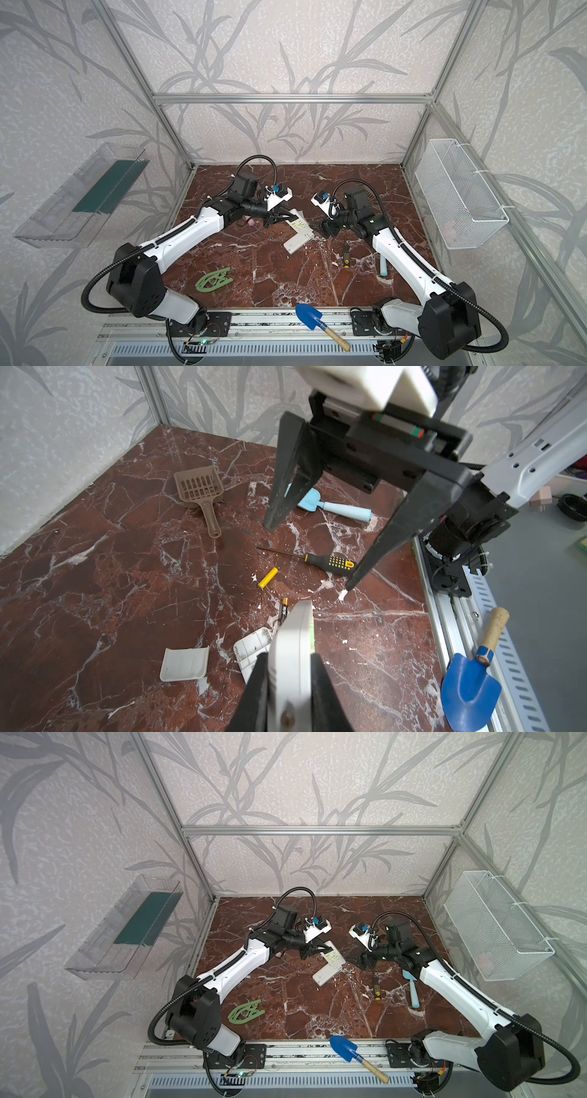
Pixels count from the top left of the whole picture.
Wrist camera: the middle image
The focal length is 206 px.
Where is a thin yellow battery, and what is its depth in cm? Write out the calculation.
Pixel: (268, 578)
Edge pixels: (260, 586), (277, 568)
Size in pixels = √((277 - 260)² + (586 - 568)²) = 25 px
Physical size ≈ 4.2 cm
Distance from the camera = focal length · physical size / size in pixels = 206 · 4.2 / 25 = 34.6 cm
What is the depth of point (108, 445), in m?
0.506
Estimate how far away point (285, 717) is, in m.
0.063
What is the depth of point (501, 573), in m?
0.427
